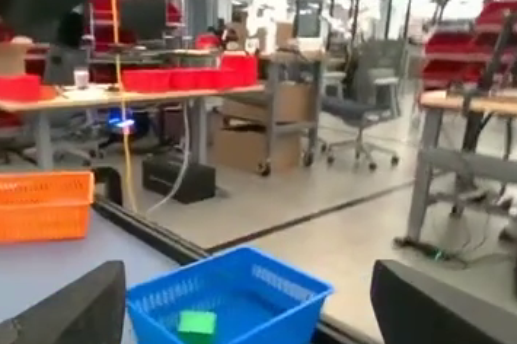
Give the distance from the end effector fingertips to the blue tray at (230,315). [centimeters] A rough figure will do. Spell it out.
thirty-five centimetres

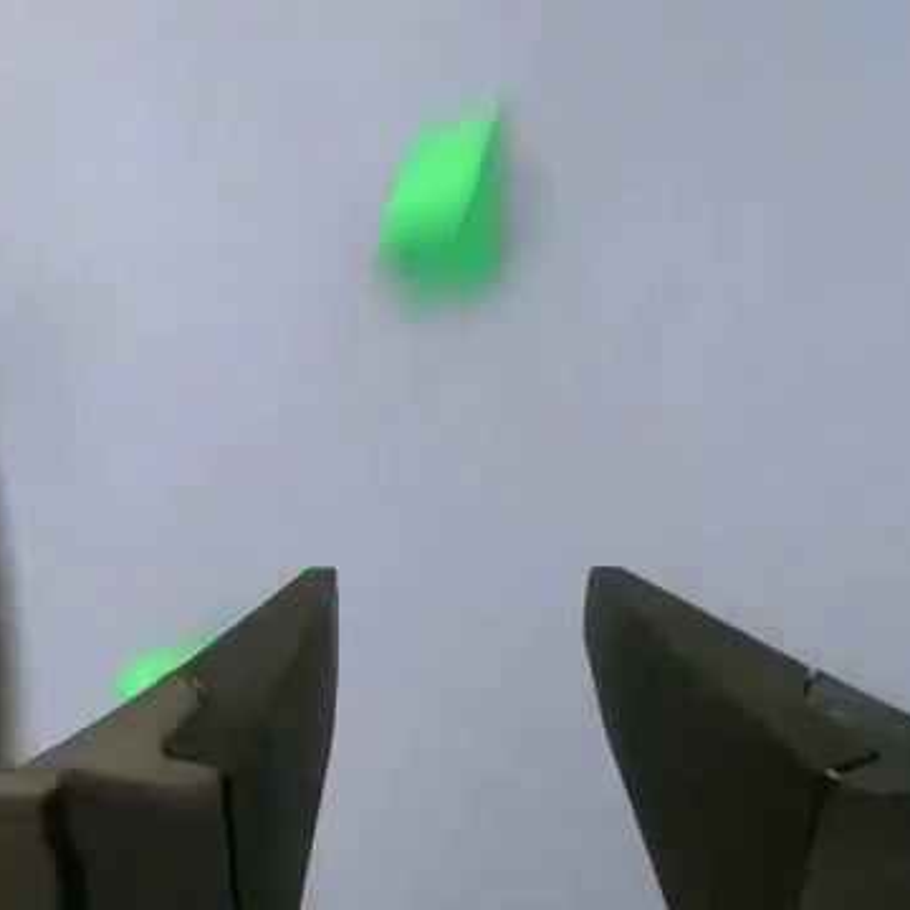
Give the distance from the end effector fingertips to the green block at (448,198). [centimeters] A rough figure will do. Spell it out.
seventeen centimetres

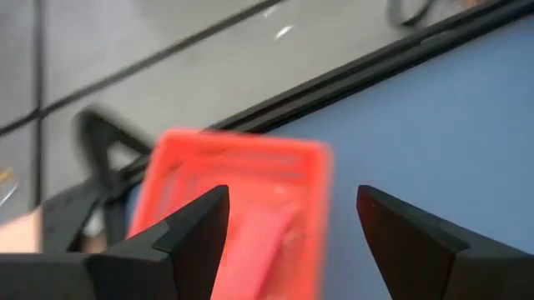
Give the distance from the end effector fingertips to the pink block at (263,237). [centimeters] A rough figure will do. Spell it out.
eight centimetres

